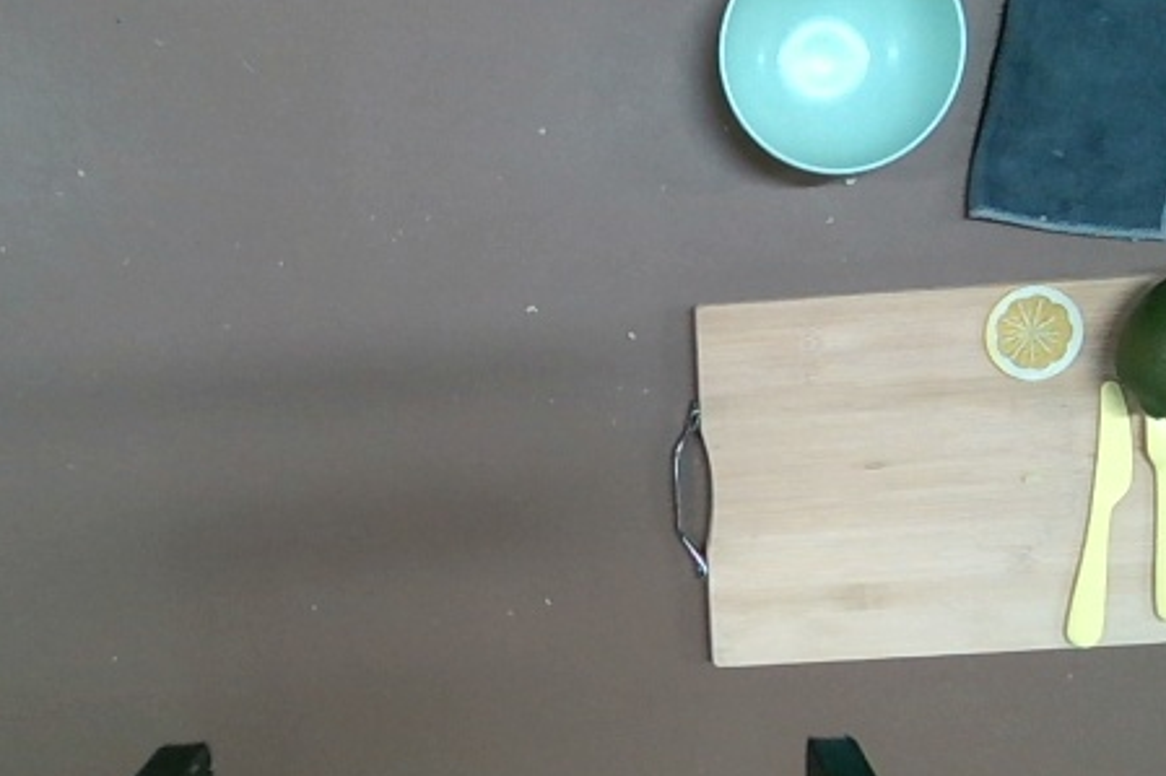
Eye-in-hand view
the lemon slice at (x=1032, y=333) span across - 5.8 centimetres
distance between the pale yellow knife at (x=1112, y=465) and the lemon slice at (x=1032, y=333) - 10.1 centimetres
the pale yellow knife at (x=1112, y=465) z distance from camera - 62.3 centimetres
